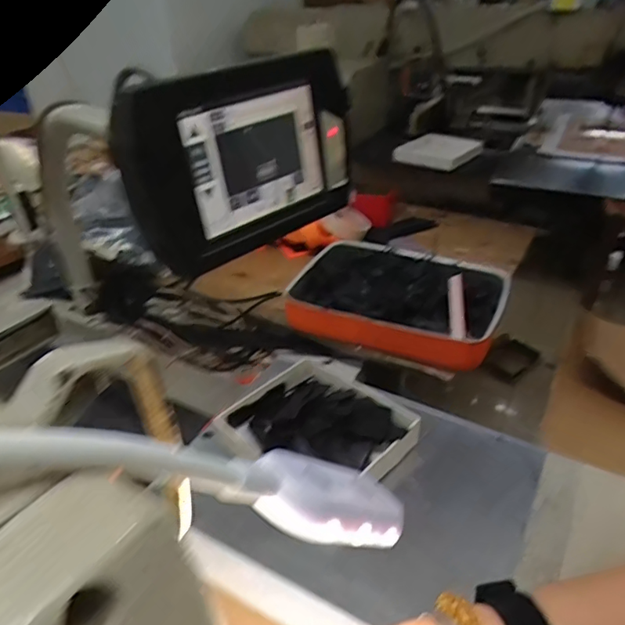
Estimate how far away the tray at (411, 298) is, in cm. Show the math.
Edges: (290, 283), (497, 327)
Physical size ~ 28.9 cm
Apparent size = sqrt((497 - 290)**2 + (327 - 283)**2) = 212 px
Focal length ~ 540 px
Distance from the camera = focal length * physical size / apparent size = 540 * 28.9 / 212 = 73.6 cm
